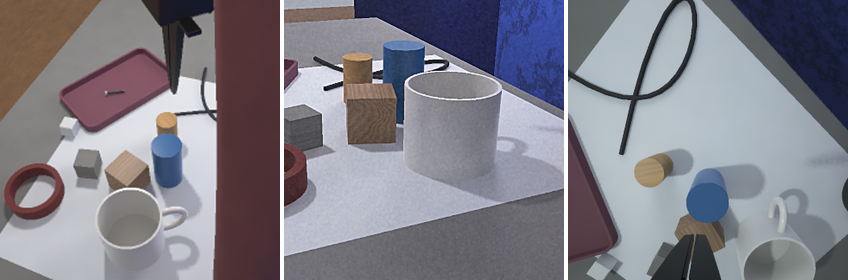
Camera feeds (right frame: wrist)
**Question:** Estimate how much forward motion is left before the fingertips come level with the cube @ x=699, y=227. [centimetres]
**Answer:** 13.7 cm from the fingertips.

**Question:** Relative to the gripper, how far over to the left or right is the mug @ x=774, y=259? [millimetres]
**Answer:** My estimate is 109 mm right.

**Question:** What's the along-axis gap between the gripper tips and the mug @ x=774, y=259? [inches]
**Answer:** Still 7.3 in.

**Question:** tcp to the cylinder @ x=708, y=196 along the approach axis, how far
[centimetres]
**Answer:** It's 10.0 cm.

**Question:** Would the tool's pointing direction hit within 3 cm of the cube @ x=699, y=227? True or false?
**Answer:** False

